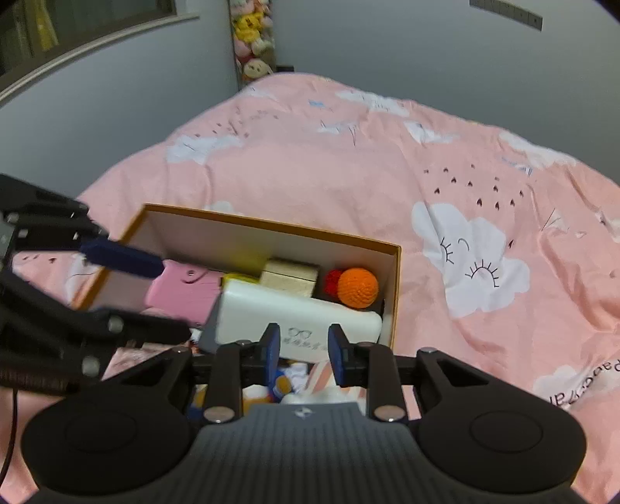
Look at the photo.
In this picture, how far from the camera is the pink duvet @ (329, 170), in cm? Reply in plain English.
Answer: That's 41.0 cm.
In the actual world, the pink duvet @ (329, 170) is how far from point (529, 356), in cm? Reply in plain English.
Answer: Straight line: 37.9 cm.
Check whether point (98, 404) lies at a greater depth than point (529, 356).
Answer: No
the depth at point (183, 477), in cm? Reply in plain English.
Answer: Depth: 3.6 cm.
Give me the direct distance from point (212, 223) to point (183, 477). Report lengths in cm. Reply in plain English.
Answer: Straight line: 28.5 cm.
Between point (193, 283) and point (304, 358), which is at greater depth? Reply in plain English.
Answer: point (193, 283)
